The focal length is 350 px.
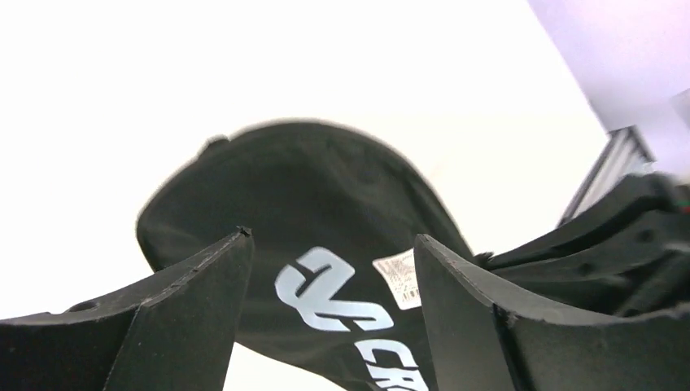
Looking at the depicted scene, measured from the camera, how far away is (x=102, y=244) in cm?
32.9

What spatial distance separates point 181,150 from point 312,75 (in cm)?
17.0

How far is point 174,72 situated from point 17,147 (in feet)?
0.493

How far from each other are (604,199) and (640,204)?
0.020 metres

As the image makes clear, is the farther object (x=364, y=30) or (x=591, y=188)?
(x=591, y=188)

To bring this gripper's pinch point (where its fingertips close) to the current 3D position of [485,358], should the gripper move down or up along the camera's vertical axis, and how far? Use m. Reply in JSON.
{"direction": "down", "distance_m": 0.017}

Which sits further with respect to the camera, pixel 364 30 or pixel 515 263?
pixel 364 30

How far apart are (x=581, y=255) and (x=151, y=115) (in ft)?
1.234

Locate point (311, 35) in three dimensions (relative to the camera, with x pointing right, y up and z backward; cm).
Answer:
(-3.8, 19.5, -41.6)

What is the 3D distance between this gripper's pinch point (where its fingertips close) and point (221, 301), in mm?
51

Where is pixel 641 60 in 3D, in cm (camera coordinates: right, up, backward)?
(49.2, 22.9, -57.4)

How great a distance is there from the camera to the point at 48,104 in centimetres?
31.5

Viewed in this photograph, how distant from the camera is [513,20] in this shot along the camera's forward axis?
0.552 m

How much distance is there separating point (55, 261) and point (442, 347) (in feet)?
1.172

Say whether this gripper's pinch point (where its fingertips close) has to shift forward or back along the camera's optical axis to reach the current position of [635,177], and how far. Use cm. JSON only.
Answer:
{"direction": "forward", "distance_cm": 3.9}

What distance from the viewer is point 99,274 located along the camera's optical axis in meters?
0.328

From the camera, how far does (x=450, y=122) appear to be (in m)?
0.496

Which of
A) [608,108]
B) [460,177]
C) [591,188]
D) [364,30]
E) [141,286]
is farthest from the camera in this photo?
[608,108]

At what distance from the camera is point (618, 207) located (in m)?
0.188

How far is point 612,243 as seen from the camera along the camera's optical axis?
0.183m

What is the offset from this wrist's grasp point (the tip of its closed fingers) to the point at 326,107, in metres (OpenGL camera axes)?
(-0.015, 0.128, -0.273)

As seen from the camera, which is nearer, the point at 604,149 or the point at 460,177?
the point at 460,177

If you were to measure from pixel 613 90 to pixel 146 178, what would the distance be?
2.504 ft

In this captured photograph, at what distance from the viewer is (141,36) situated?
0.345m

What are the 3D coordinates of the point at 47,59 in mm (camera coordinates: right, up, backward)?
(-268, 127, -315)

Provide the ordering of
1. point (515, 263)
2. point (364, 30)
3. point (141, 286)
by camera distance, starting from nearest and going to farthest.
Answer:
point (141, 286), point (515, 263), point (364, 30)

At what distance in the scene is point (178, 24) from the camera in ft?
1.177
